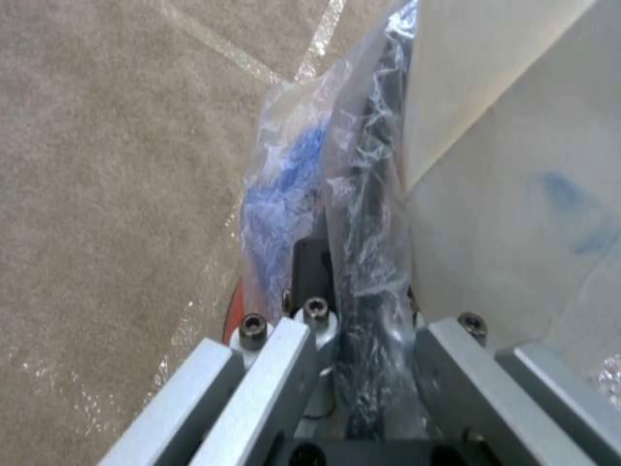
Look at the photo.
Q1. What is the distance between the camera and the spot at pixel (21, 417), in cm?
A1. 34.8

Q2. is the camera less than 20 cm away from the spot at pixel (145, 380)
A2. No

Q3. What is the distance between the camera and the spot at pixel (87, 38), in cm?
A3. 57.8

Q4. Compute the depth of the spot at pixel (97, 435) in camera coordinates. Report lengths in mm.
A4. 356

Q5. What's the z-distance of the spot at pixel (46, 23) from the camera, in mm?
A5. 565

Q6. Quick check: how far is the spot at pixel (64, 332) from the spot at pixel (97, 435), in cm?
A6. 10.9

